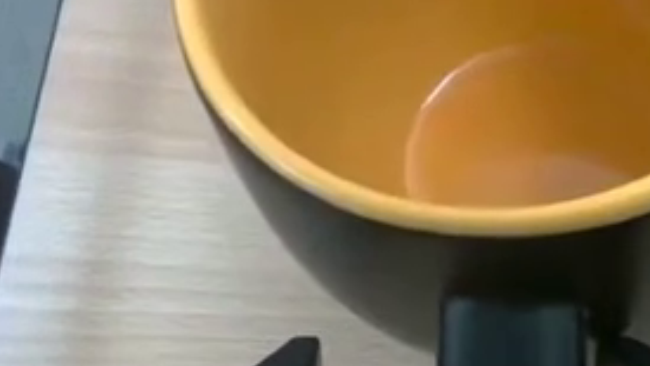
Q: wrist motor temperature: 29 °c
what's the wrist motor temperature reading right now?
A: 29 °c
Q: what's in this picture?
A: a close-up of a black mug with a yellow-orange inside on a light wood surface, with dark gripper parts at the bottom edge.
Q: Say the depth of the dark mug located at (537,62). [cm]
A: 15.5 cm
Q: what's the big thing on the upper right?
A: a mug
